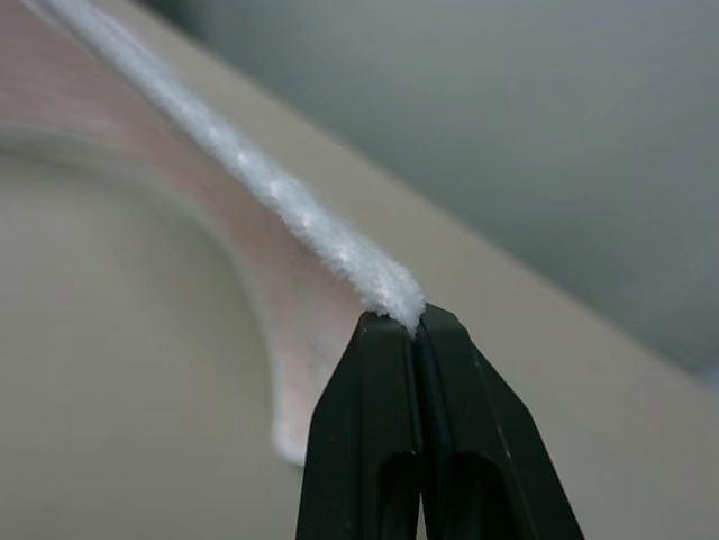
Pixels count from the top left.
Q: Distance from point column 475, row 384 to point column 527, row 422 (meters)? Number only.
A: 0.009
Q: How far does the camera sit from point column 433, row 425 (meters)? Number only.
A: 0.064
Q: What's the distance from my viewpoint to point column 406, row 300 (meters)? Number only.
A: 0.089
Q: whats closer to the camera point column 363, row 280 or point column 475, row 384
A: point column 475, row 384
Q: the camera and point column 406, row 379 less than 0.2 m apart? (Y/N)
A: Y
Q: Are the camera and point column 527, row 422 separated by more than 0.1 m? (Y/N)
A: N
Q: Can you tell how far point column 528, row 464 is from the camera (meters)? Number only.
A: 0.059
